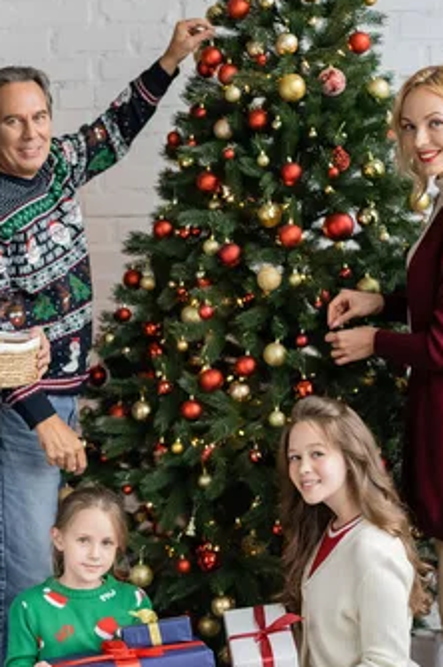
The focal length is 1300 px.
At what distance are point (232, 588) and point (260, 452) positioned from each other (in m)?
0.35

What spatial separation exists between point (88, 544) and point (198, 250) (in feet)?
2.45

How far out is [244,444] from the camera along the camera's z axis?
3.11 metres

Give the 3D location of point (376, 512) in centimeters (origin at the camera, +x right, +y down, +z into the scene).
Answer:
(34, 39, 289)

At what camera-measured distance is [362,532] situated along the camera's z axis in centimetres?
287

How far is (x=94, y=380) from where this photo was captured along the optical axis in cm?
338

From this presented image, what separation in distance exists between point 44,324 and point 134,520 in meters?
0.55

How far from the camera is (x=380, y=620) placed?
2782mm

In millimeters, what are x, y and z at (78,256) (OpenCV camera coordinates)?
(-365, -196, 3324)

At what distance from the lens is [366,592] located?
9.17 feet

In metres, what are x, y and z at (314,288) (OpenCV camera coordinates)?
(0.21, -0.10, 3.05)

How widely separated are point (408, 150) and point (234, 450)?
809 mm

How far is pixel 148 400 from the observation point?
3.22 m

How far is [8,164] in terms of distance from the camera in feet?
10.6

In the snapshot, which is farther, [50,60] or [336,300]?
[50,60]

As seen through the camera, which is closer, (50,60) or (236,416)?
(236,416)

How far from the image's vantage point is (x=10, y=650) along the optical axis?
116 inches

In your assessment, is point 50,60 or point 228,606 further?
point 50,60

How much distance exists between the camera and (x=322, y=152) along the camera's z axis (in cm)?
309

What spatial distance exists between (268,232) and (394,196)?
1.03 ft

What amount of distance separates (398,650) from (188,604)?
2.22 ft
